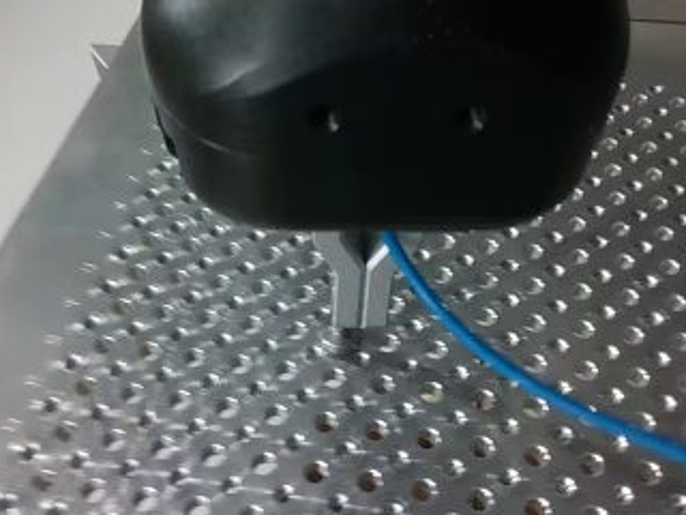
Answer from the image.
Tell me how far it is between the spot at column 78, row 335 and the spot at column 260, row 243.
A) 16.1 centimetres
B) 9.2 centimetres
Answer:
B)
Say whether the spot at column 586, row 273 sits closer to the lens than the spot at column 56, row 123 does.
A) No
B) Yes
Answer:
B)
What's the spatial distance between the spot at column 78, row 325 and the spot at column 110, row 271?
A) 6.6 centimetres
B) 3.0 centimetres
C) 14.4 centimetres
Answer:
B)
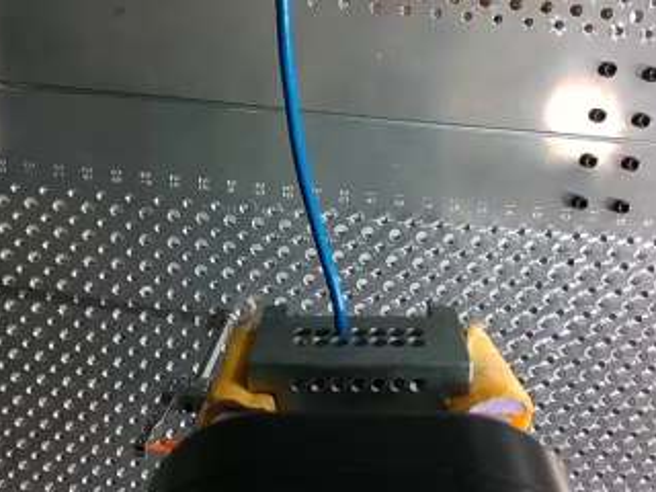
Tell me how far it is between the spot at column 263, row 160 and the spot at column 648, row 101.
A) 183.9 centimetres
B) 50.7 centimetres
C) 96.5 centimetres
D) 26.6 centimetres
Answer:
D)
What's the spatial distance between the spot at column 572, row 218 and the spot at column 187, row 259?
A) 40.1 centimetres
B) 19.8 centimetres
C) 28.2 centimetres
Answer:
C)
